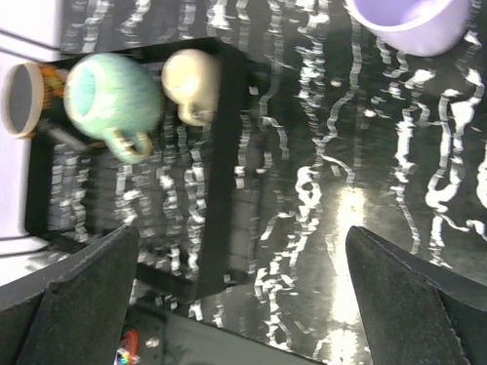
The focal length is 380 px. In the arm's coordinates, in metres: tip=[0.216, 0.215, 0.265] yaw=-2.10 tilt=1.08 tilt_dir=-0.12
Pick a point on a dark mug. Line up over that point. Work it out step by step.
Dark mug: pixel (32, 100)
Where the gripper would land: (410, 222)
Gap right in the image ~ -0.402 m
Gap up in the image ~ 0.155 m
Image right, in the arm's axes = (cos(yaw), sin(yaw)) = (cos(-2.10), sin(-2.10)) = (-0.505, -0.863)
Image up, in the arm's axes = (-sin(yaw), cos(yaw)) = (0.863, -0.505)
Move = gap right * image right + gap up * image up = -0.402 * (-0.505, -0.863) + 0.155 * (0.863, -0.505) = (0.337, 0.269) m
New position = tip + move = (0.216, 0.215) + (0.337, 0.269) = (0.553, 0.484) m
Distance to move = sqrt(0.337**2 + 0.269**2) = 0.431 m
Lined up before the move (within 0.02 m)? 0.431 >= 0.02, so no
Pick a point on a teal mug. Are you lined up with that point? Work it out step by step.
Teal mug: pixel (112, 97)
Where the gripper would land: (410, 222)
Gap right in the image ~ -0.291 m
Gap up in the image ~ 0.146 m
Image right, in the arm's axes = (cos(yaw), sin(yaw)) = (cos(-2.10), sin(-2.10)) = (-0.505, -0.863)
Image up, in the arm's axes = (-sin(yaw), cos(yaw)) = (0.863, -0.505)
Move = gap right * image right + gap up * image up = -0.291 * (-0.505, -0.863) + 0.146 * (0.863, -0.505) = (0.273, 0.177) m
New position = tip + move = (0.216, 0.215) + (0.273, 0.177) = (0.489, 0.392) m
Distance to move = sqrt(0.273**2 + 0.177**2) = 0.325 m
Lined up (within 0.02 m)? 0.325 >= 0.02, so no
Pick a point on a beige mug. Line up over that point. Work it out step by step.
Beige mug: pixel (190, 72)
Where the gripper would land: (410, 222)
Gap right in the image ~ -0.192 m
Gap up in the image ~ 0.159 m
Image right, in the arm's axes = (cos(yaw), sin(yaw)) = (cos(-2.10), sin(-2.10)) = (-0.505, -0.863)
Image up, in the arm's axes = (-sin(yaw), cos(yaw)) = (0.863, -0.505)
Move = gap right * image right + gap up * image up = -0.192 * (-0.505, -0.863) + 0.159 * (0.863, -0.505) = (0.234, 0.085) m
New position = tip + move = (0.216, 0.215) + (0.234, 0.085) = (0.450, 0.300) m
Distance to move = sqrt(0.234**2 + 0.085**2) = 0.249 m
Lined up before the move (within 0.02 m)? 0.249 >= 0.02, so no
